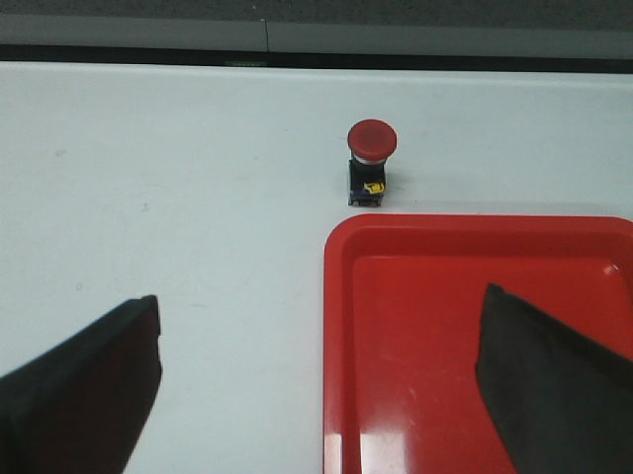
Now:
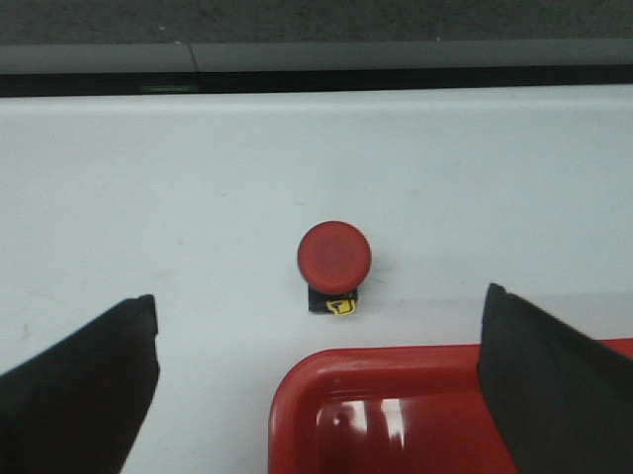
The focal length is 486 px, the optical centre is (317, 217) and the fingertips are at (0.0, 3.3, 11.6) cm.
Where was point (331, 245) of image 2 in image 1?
[370, 131]
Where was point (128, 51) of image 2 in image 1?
[225, 28]
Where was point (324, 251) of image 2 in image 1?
[366, 134]
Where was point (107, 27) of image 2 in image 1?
[217, 4]
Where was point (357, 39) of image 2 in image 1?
[385, 22]
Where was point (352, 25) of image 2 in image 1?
[383, 9]
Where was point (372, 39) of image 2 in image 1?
[396, 22]
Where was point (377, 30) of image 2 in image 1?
[400, 14]
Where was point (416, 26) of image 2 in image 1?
[427, 12]
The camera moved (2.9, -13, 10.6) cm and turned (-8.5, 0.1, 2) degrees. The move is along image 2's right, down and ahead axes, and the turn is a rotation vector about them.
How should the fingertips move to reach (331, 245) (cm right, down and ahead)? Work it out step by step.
In image 1: (370, 131)
Lens distortion: small
With the camera's turn undone = (370, 131) rotated by (8.5, -0.1, -2) degrees = (367, 52)
Parallax in y = 52 - 245 = -193 px
Pixels from centre = 52 - 217 = -165 px
Depth = (focal length · move down - pixels from centre · move ahead) / parallax = (486 · (-13) - (-165) · 10.6) / (-193) = (-6318 - (-1749)) / (-193) = -4569 / (-193) = 23.7 cm
Right of the camera = (x - centre x) · depth / focal length = (331 - 317) · 23.7 / 486 = 0.7 cm
Down from the camera = (y - centre y) · depth / focal length = (245 - 217) · 23.7 / 486 = 1.4 cm
From the fingertips = (right, down, depth) - fingertips = (0.7, 1.4, 23.7) - (0.0, 3.3, 11.6) = (0.7, -1.9, 12.1) cm
Between the fingers? no
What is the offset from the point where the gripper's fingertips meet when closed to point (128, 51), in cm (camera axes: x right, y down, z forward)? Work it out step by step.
In image 1: (225, 28)
Lens distortion: small
With the camera's turn undone = (225, 28) rotated by (8.5, -0.1, -2) degrees = (209, -57)
Parallax in y = -57 - 51 = -108 px
Pixels from centre = -57 - 217 = -274 px
Depth = (focal length · move down - pixels from centre · move ahead) / parallax = (486 · (-13) - (-274) · 10.6) / (-108) = (-6318 - (-2904.4)) / (-108) = -3413.6 / (-108) = 31.6 cm
Right of the camera ≈ -12.2 cm
Down from the camera ≈ -10.7 cm
From the fingertips = (right, down, depth) - fingertips = (-12.2, -10.7, 31.6) - (0.0, 3.3, 11.6) = (-12.2, -14.0, 20.0) cm
Between the fingers? no
